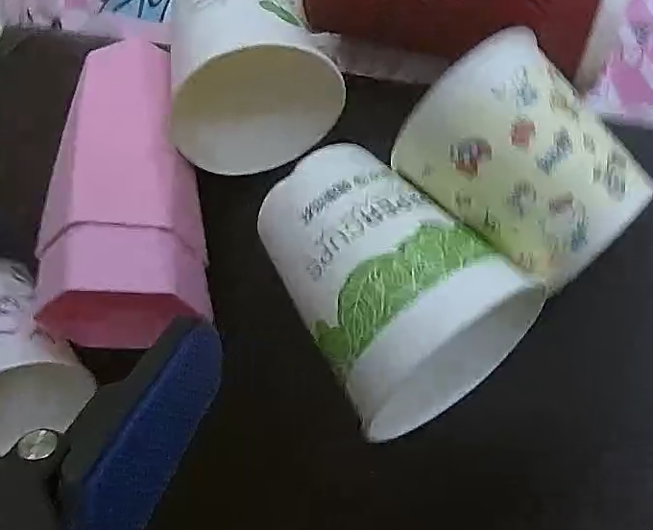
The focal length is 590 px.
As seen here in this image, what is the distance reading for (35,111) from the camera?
1.001ft

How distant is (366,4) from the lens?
0.708 feet

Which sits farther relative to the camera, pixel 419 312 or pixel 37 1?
pixel 37 1

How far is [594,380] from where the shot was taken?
19.7 centimetres

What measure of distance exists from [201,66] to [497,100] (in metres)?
0.10

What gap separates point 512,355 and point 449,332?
0.07 metres

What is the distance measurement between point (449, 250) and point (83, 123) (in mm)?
150

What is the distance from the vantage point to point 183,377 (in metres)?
0.11

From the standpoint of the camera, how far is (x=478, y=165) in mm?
173

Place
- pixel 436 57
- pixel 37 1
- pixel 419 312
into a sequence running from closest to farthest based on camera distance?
pixel 419 312, pixel 436 57, pixel 37 1

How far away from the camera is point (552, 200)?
0.542 ft

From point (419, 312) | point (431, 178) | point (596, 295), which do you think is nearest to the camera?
point (419, 312)

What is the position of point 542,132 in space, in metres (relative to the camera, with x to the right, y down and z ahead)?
(0.064, -0.039, 0.166)

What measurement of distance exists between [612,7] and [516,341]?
129 mm

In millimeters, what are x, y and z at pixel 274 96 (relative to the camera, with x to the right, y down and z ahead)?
(-21, -63, 219)

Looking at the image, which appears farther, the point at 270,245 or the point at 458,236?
the point at 270,245

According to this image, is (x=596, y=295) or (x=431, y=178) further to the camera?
(x=596, y=295)

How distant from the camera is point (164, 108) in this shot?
8.96 inches

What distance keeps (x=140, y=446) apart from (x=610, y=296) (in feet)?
0.58

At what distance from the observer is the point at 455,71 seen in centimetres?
16.9

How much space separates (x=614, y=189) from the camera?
0.16 m

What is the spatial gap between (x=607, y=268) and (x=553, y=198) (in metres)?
0.06

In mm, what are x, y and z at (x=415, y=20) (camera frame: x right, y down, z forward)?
(33, -94, 213)
